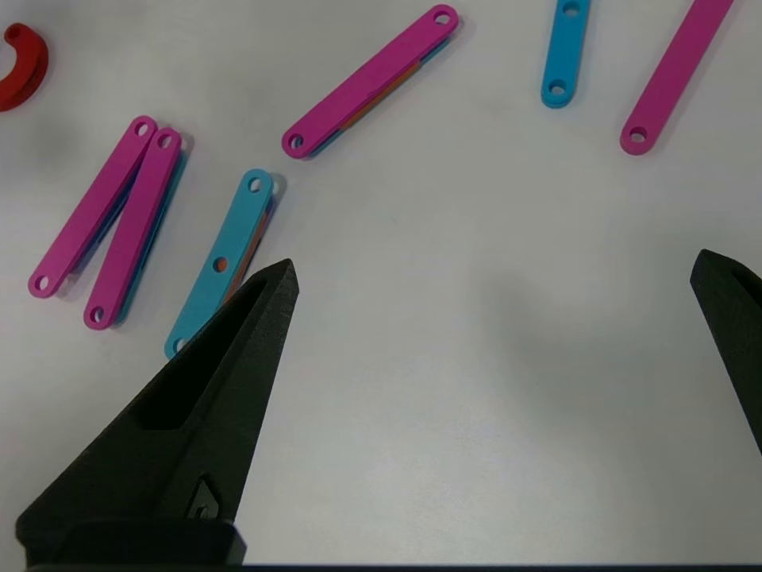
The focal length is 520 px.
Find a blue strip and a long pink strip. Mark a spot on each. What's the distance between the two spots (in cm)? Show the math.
Blue strip: pixel (563, 36), depth ≈ 28.8 cm
Long pink strip: pixel (82, 225), depth ≈ 31.5 cm
Difference across the image ≈ 30.7 cm
Depth difference = 31.5 - 28.8 = 2.7 cm
Distance = sqrt(difference across the image^2 + depth difference^2) = sqrt(30.7^2 + 2.7^2) = 30.8 cm
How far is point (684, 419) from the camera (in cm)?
24.2
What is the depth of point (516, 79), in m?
0.296
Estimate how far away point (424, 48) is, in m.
0.298
